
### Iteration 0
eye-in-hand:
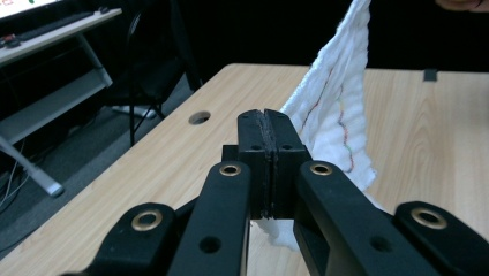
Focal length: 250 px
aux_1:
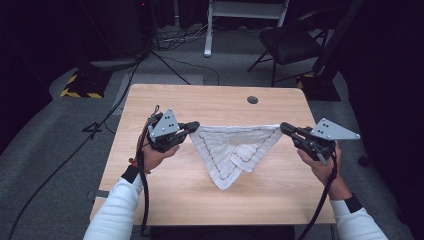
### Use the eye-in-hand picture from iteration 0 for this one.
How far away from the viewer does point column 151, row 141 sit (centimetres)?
Estimated at 50.7cm.

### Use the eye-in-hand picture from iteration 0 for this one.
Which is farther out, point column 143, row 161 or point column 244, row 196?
Point column 143, row 161 is farther.


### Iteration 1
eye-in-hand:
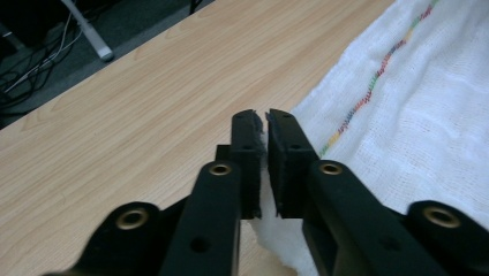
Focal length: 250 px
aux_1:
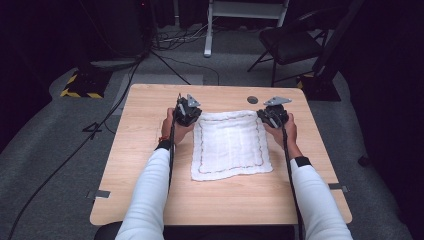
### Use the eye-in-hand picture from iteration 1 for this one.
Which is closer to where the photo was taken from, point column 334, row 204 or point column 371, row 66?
That's point column 334, row 204.

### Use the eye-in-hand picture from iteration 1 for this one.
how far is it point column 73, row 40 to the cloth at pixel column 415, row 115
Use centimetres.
Around 188.2cm.

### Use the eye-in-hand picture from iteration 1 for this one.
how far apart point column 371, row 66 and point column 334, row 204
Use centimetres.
14.9cm

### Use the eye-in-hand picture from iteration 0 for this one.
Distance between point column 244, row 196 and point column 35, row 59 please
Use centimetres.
Close to 215.5cm.

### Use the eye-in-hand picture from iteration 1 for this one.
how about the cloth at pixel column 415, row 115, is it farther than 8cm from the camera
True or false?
true

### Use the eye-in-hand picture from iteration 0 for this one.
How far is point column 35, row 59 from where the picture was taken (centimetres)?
About 163.3cm from the camera.

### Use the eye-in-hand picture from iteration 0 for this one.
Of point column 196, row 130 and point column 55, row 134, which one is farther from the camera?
point column 55, row 134

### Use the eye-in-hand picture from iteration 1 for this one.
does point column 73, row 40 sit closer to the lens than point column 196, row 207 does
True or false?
false

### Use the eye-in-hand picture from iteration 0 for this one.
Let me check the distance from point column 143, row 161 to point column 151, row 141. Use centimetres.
5.6cm or so.

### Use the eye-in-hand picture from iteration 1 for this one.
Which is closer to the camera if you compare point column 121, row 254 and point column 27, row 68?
Point column 121, row 254 is in front.

